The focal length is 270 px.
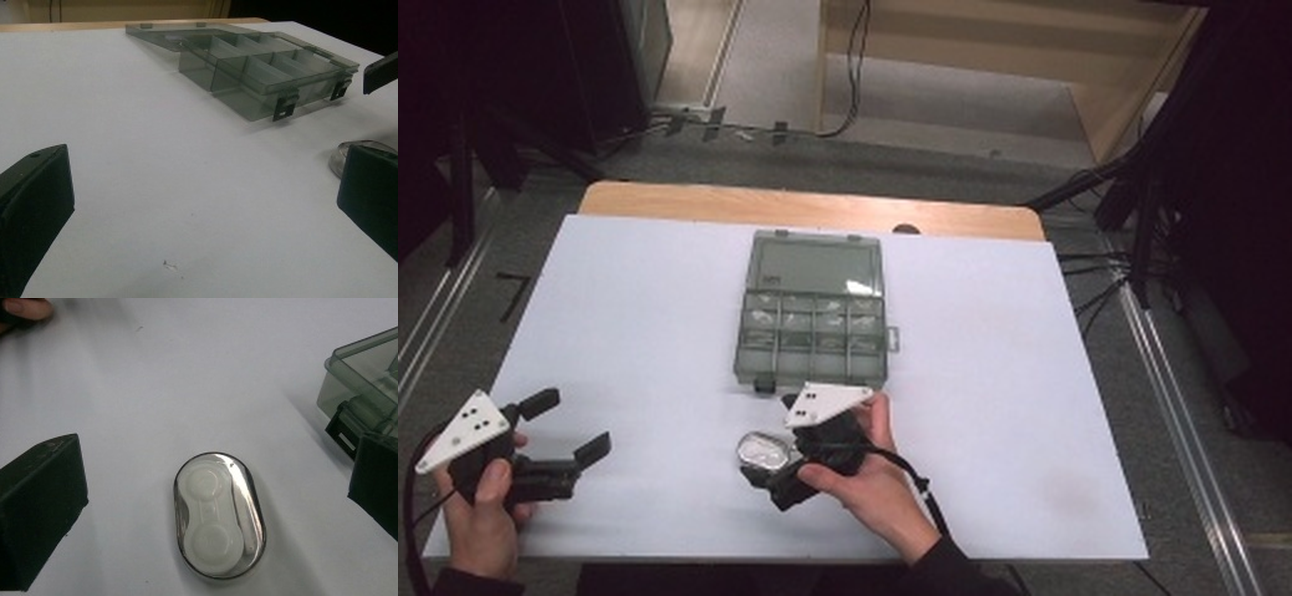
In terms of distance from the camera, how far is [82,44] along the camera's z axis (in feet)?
1.137

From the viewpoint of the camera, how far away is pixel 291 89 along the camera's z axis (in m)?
0.273

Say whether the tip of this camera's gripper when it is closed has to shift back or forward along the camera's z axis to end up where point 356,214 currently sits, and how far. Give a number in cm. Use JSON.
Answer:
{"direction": "back", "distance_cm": 1.9}

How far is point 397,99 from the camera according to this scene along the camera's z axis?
1.335ft

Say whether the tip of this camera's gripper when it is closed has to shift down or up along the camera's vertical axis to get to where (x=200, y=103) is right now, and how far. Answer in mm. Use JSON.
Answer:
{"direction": "up", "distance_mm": 50}

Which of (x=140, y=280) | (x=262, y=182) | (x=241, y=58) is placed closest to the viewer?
(x=140, y=280)

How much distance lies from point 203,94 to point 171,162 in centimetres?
12.3

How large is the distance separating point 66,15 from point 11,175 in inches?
63.90

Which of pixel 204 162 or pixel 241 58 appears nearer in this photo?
pixel 204 162

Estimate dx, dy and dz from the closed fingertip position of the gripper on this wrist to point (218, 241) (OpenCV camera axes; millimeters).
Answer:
(11, 53, 50)

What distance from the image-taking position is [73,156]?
0.188 meters

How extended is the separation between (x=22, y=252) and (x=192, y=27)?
0.495 meters

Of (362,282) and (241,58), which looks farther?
(241,58)

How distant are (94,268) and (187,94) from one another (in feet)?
0.682

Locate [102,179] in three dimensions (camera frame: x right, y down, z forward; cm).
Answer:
(-6.5, 2.1, 17.8)

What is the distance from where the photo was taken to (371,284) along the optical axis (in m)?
0.163

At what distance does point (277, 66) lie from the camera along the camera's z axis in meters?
0.338

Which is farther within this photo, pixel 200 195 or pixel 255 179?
pixel 255 179

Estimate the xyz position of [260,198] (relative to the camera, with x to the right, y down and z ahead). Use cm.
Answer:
(4.3, 3.5, 19.7)

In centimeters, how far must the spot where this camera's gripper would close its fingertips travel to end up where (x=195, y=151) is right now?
10.9

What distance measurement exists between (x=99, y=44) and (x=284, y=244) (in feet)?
1.095

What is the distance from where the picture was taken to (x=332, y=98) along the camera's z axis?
0.349 meters

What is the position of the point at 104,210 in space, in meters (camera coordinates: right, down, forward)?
(-0.057, 0.038, 0.160)

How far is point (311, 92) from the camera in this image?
1.035 ft

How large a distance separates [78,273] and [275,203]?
0.439 ft

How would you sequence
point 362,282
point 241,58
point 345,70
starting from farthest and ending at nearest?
point 345,70 > point 241,58 > point 362,282

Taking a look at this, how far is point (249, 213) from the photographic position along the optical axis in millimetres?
184
